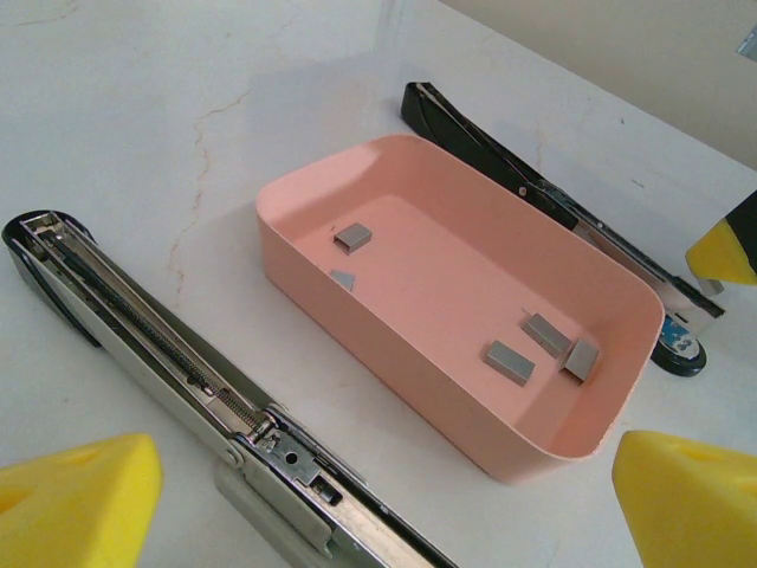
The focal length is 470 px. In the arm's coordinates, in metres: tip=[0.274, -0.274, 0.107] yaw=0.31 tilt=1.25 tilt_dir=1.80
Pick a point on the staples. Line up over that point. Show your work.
Staples: at (510, 361)
Spot straight below the gripper: (331, 558)
Offset right in the image: about 0.084 m
Offset up in the image: about 0.095 m
Image right, in the arm's axes = (cos(yaw), sin(yaw)) = (cos(0.31), sin(0.31)) = (0.952, 0.305)
Image up, in the arm's axes = (-sin(yaw), cos(yaw)) = (-0.305, 0.952)
Move = offset right * image right + offset up * image up = 0.084 * (0.952, 0.305) + 0.095 * (-0.305, 0.952) = (0.051, 0.116) m
New position = tip + move = (0.274, -0.274) + (0.051, 0.116) = (0.325, -0.158) m
Length of the move = sqrt(0.051^2 + 0.116^2) = 0.127 m
Lined up before the move (within 0.02 m)? 0.127 >= 0.02, so no
